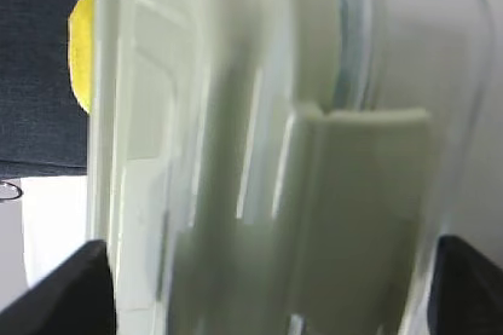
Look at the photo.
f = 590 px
**For the TCP to reach the lemon, what translation is needed in the TCP frame? Round it. Spell it out.**
Left eight centimetres, up zero centimetres, forward fifteen centimetres

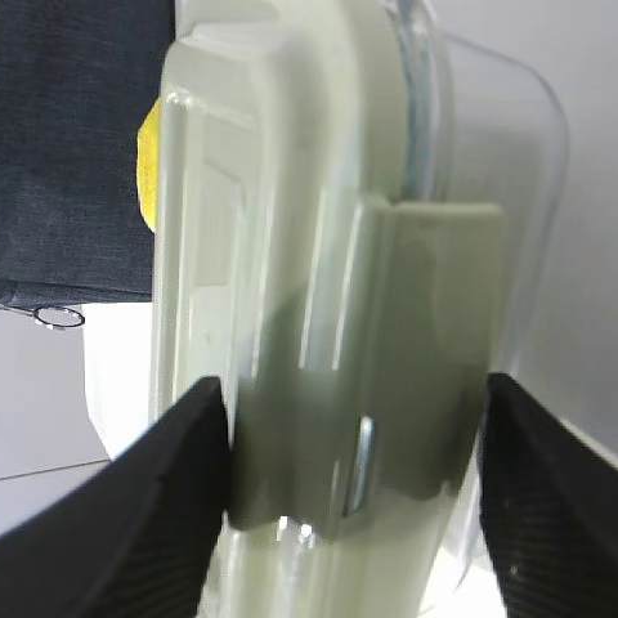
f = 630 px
**For the TCP to reach the lemon, what translation is needed in the TCP frame? Round it. Spell it out.**
Left eight centimetres, up one centimetre, forward sixteen centimetres

